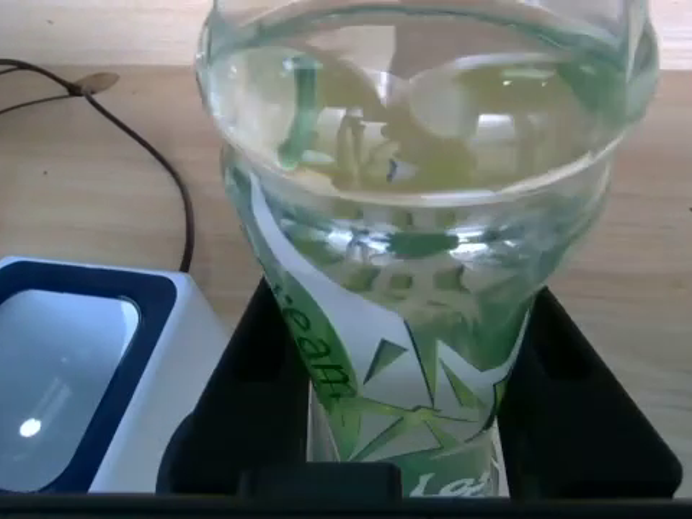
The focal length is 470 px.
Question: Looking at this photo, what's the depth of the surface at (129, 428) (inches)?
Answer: 5.7 in

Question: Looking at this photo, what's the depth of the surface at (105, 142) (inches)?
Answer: 15.0 in

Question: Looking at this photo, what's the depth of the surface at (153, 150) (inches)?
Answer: 14.2 in

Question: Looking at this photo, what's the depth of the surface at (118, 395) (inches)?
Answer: 5.9 in

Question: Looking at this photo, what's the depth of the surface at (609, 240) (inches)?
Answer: 10.0 in

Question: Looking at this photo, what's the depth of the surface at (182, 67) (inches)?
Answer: 16.9 in

